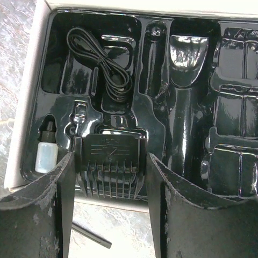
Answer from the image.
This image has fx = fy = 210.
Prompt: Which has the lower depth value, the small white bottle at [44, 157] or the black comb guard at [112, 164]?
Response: The black comb guard

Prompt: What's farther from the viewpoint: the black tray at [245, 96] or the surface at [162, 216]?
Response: The black tray at [245, 96]

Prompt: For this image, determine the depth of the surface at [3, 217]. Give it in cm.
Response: About 4.3 centimetres

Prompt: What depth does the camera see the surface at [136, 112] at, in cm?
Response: About 21.9 centimetres

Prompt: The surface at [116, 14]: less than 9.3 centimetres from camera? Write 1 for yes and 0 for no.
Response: 0

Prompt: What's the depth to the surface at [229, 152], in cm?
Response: About 21.7 centimetres

